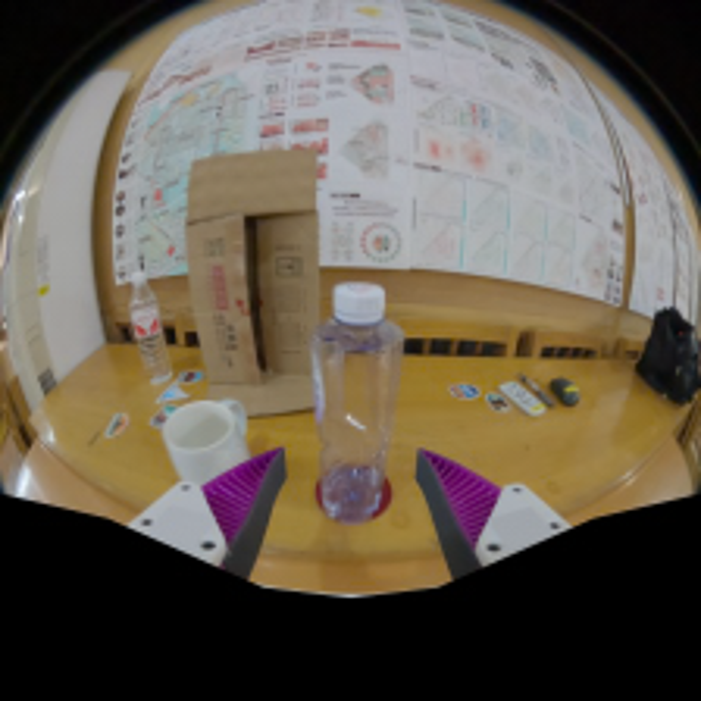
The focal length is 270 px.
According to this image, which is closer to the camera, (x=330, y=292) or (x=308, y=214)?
(x=308, y=214)

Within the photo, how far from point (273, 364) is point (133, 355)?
441 millimetres

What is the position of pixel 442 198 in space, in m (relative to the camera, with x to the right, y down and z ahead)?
(0.200, -0.329, 0.508)

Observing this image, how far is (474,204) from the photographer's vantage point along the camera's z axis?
1.669 ft

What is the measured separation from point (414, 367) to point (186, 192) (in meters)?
0.692

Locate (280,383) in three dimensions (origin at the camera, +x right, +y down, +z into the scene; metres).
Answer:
(-0.129, 0.062, 0.486)

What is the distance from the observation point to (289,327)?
481 millimetres

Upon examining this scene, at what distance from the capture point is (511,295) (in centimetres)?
61.1

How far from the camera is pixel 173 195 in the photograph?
1.624 feet

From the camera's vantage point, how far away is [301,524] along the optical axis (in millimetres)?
245

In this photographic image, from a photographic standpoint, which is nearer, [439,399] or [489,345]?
[439,399]

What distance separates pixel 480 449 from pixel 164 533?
394 mm

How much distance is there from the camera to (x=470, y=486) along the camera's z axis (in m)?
0.105

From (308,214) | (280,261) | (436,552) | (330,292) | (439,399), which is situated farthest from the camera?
(330,292)

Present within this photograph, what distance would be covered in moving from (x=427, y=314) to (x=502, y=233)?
278 mm

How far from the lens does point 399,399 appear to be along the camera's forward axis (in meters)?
0.465

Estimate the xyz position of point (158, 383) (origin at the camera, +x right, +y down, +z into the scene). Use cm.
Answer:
(-39.7, 7.0, 45.7)

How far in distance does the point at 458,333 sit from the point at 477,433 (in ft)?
1.031

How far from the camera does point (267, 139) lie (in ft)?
1.485

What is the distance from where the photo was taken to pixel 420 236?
1.789ft

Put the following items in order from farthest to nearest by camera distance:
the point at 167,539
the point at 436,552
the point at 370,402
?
1. the point at 436,552
2. the point at 370,402
3. the point at 167,539

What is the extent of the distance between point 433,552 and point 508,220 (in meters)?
0.663

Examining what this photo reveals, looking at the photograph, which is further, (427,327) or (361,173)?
(427,327)
